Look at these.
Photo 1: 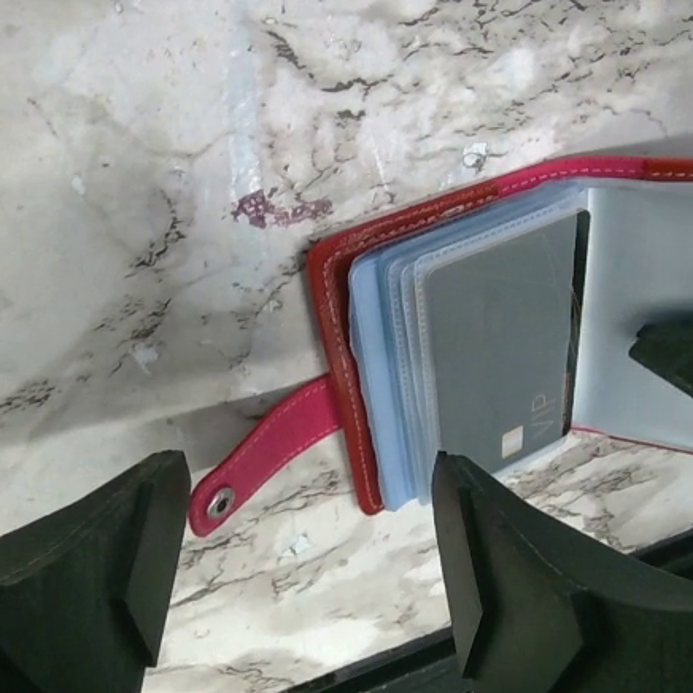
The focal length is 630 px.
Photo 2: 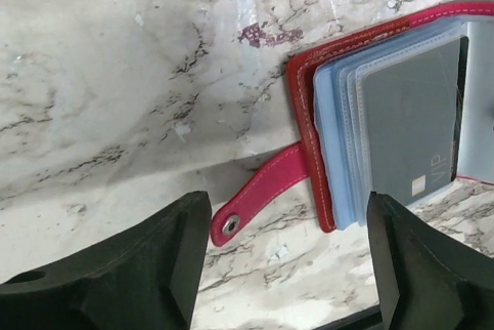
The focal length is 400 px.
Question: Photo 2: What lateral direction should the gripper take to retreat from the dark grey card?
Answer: Left

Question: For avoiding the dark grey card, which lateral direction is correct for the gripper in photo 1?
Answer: Left

